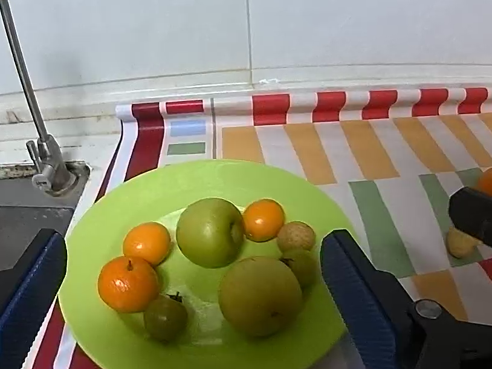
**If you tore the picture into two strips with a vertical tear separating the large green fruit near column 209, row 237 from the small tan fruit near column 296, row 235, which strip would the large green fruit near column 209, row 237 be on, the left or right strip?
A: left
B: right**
A: left

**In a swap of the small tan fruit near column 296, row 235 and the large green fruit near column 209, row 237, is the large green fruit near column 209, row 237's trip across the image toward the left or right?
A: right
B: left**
A: right

